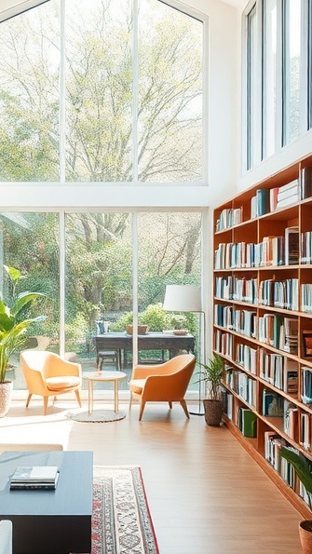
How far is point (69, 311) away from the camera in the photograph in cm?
952

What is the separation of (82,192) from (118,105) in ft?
4.26

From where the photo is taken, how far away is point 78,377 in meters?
8.98

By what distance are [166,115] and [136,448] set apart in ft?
15.4

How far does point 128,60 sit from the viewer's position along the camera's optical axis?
9.54 metres

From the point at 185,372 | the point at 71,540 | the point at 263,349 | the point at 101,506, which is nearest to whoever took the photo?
the point at 71,540

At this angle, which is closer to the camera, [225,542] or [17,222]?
[225,542]

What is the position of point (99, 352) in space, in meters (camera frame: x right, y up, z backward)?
(-0.78, -1.03, -9.54)

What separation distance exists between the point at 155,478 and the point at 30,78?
5.88m

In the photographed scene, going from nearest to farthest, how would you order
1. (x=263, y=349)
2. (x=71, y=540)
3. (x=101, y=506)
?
(x=71, y=540)
(x=101, y=506)
(x=263, y=349)

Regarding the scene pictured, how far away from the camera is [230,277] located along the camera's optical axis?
325 inches

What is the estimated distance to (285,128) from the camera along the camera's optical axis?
7.19 m

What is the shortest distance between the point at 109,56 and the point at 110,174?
163 cm

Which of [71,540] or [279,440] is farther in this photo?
[279,440]

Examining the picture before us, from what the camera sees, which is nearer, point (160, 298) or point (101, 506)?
point (101, 506)

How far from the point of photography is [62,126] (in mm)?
9461

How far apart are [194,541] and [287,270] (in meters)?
2.59

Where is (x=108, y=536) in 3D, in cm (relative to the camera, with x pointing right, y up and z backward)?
(-32, -175, -473)

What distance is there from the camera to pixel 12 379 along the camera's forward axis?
942 centimetres

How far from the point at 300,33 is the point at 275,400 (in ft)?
11.2

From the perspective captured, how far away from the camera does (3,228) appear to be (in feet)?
31.2

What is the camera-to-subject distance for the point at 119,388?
967 centimetres

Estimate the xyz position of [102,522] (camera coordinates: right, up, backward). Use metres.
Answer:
(-0.38, -1.74, -4.98)
